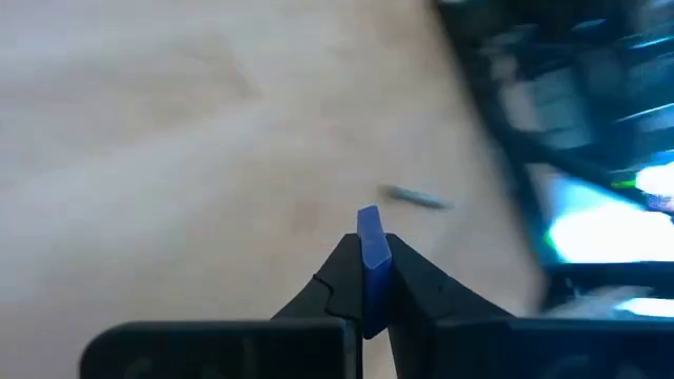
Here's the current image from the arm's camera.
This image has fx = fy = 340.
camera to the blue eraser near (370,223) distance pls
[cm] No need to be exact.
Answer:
About 11 cm
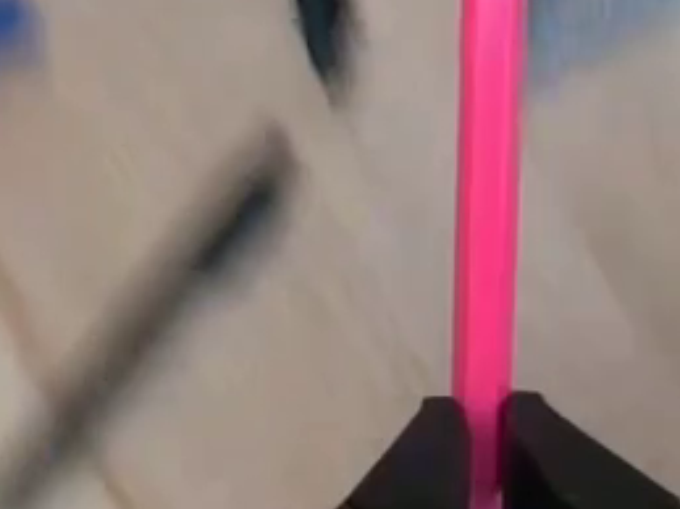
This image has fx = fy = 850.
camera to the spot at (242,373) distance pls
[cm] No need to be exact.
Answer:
About 23 cm
